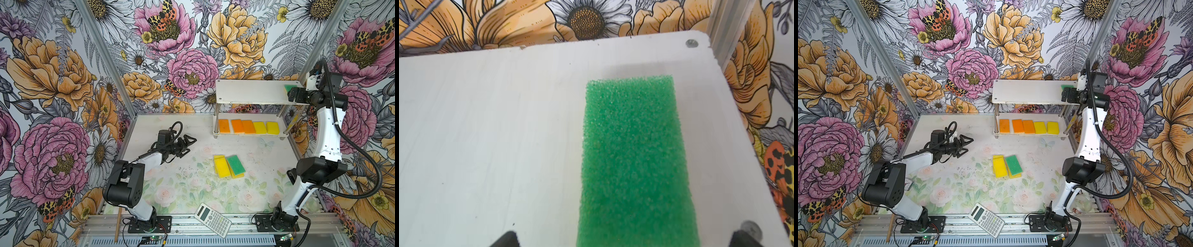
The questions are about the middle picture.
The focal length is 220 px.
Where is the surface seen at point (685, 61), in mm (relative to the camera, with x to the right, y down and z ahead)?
(83, -54, 190)

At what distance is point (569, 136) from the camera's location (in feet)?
0.558

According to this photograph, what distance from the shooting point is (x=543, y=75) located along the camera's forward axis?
0.684ft

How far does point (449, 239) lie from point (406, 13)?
0.314 meters

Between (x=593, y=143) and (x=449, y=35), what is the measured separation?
0.325 metres

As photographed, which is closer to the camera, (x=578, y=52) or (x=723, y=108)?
(x=723, y=108)

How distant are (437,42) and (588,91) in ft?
1.034

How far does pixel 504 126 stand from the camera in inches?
7.31

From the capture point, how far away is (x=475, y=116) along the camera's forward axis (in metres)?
0.197

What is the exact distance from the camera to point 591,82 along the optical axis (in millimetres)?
166

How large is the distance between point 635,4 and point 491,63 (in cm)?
20.8

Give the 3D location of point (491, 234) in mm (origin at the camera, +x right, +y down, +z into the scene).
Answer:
(-63, 64, 145)

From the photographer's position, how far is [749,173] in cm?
13.1

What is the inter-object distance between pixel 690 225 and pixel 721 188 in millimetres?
41

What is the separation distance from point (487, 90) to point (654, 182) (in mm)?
170

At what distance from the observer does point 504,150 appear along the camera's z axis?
17.4 cm

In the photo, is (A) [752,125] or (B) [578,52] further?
(A) [752,125]

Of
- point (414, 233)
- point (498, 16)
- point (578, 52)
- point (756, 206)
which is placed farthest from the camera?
point (498, 16)

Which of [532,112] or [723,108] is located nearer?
[723,108]

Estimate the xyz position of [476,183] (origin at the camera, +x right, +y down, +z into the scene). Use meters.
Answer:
(-0.081, 0.039, 0.164)

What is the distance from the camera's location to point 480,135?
18.6 cm

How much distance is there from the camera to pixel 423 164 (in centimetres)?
18.2

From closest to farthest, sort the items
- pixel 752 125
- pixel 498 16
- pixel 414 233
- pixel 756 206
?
pixel 756 206
pixel 414 233
pixel 752 125
pixel 498 16
